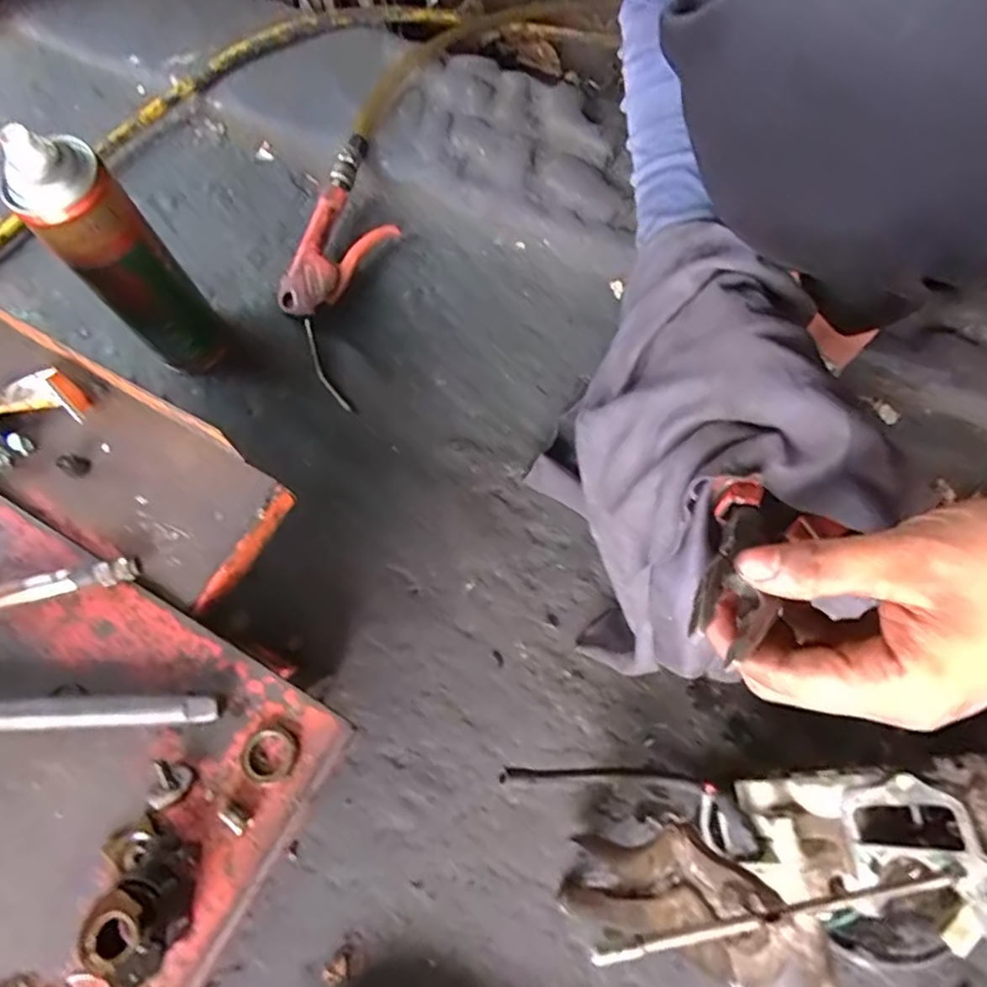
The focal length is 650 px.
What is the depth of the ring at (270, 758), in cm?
32.1
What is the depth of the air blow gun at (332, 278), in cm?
60.6
